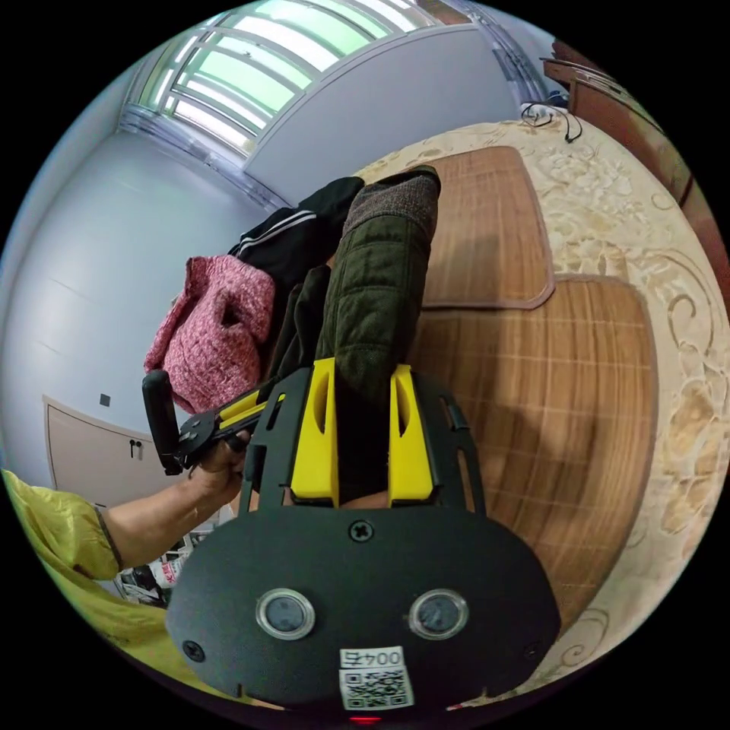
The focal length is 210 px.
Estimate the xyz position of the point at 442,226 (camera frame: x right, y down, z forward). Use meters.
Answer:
(0.172, -0.334, 0.404)

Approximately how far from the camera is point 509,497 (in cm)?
21.7

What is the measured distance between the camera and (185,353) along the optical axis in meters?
0.522

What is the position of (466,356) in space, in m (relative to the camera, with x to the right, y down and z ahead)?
(0.154, -0.025, 0.310)

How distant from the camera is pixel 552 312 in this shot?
0.242 metres

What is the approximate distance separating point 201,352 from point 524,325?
2.490ft

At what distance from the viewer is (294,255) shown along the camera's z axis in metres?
0.590

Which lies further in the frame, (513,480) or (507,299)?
(507,299)

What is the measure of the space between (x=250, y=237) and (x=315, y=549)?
2.714 ft

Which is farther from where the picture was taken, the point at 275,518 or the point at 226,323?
the point at 226,323

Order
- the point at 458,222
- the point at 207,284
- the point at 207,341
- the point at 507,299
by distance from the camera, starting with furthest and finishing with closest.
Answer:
1. the point at 207,284
2. the point at 207,341
3. the point at 458,222
4. the point at 507,299

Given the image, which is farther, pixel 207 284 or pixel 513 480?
pixel 207 284

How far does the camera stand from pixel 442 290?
0.362 meters

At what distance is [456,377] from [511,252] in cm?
25.8

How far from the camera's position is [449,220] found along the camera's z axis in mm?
400

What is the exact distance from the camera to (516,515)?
0.664ft

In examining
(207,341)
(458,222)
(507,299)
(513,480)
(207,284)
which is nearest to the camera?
(513,480)

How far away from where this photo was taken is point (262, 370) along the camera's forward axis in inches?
26.21

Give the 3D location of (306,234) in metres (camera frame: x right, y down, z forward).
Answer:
(-0.188, -0.418, 0.555)

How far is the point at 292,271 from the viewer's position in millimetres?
619

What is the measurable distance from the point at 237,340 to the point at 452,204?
0.661m

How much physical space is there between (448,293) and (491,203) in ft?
0.909

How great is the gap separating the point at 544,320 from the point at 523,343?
52mm
